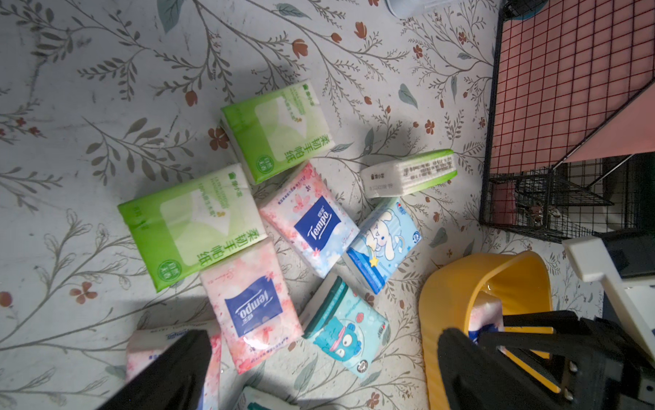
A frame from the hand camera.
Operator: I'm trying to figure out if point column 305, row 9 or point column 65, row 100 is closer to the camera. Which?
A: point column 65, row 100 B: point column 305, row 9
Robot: A
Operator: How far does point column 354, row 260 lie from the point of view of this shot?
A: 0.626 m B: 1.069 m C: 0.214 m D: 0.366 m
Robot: C
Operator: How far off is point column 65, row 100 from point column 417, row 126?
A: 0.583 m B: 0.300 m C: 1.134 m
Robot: B
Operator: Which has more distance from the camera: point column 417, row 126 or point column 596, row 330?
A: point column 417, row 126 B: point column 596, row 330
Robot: A
